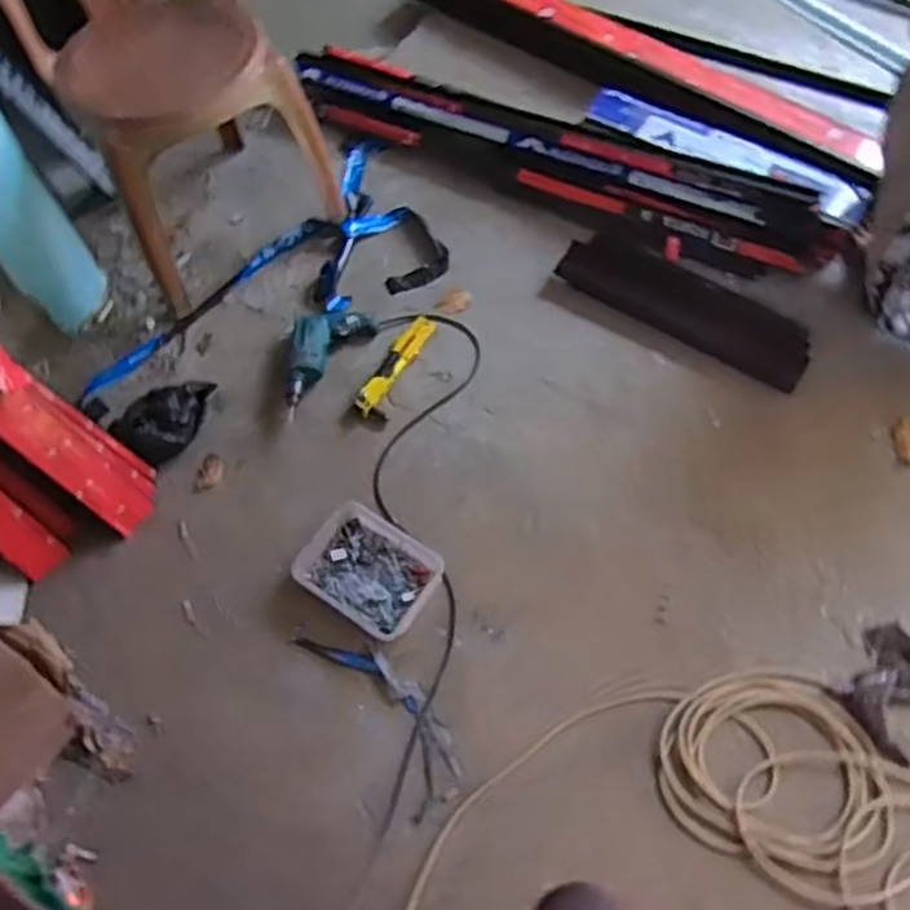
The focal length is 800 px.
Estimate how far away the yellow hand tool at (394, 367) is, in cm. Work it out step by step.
Edges: (422, 316), (364, 418)
Real size across the view ≈ 23.0 cm
Size in the image = √((422 - 364)² + (418 - 316)²) = 117 px
Distance from the camera = focal length · real size / size in the image = 800 · 23.0 / 117 = 157.3 cm
